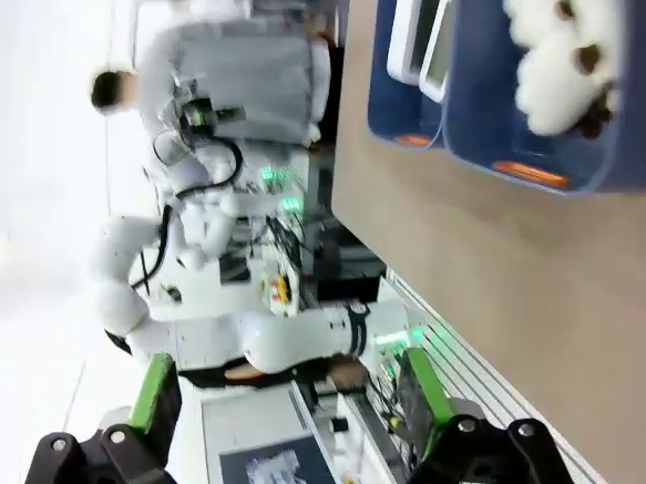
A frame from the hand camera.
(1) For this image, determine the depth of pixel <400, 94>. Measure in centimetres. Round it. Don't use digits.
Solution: fifty-five centimetres
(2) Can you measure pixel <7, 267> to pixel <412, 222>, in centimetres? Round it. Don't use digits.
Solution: four hundred seventy-nine centimetres
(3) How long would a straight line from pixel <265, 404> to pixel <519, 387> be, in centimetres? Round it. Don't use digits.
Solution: one hundred thirteen centimetres
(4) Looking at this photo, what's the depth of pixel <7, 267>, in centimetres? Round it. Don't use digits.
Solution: three hundred fifty-nine centimetres
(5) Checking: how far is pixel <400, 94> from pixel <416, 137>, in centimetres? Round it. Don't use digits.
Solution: eleven centimetres
